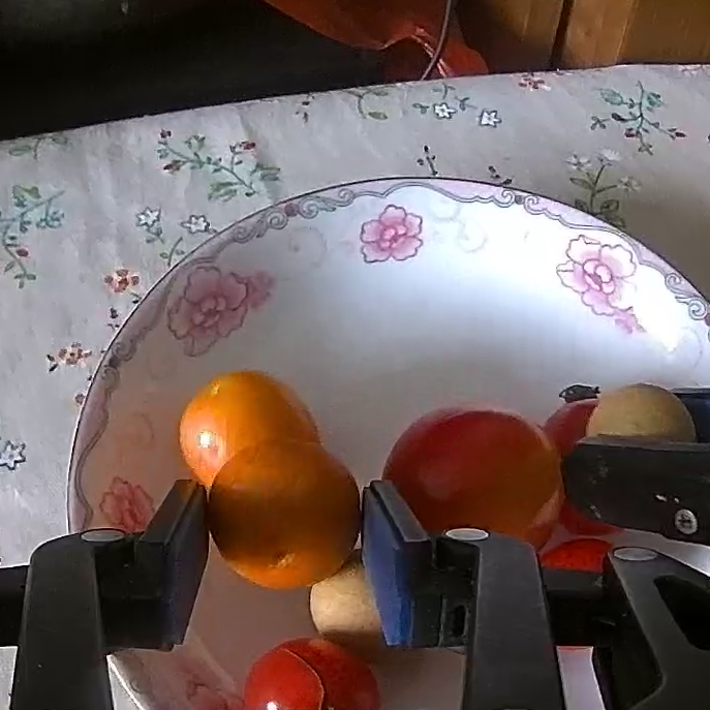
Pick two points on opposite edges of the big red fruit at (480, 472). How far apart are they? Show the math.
Real span ≈ 4.0 cm
Opposite edges: (387, 459), (562, 485)
Span in pixels = √((562 - 387)² + (485 - 459)²) = 177 px
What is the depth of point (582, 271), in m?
0.22
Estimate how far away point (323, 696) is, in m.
0.14
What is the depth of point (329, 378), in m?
0.22
